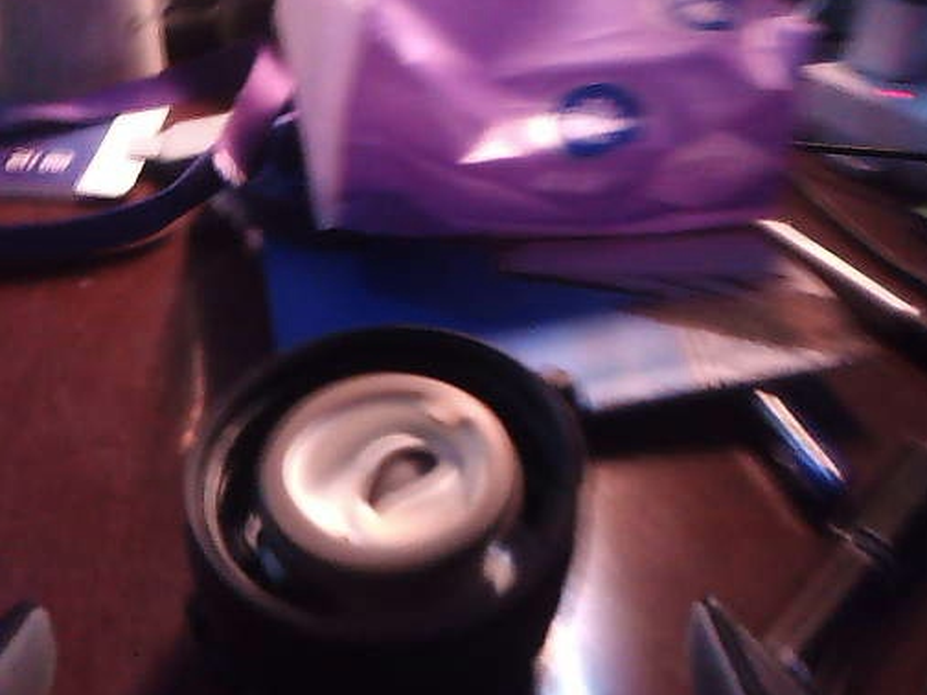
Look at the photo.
(1) How far are the tips of the gripper jaws from the purple tissue pack (millimeters)?
Solution: around 158 millimetres
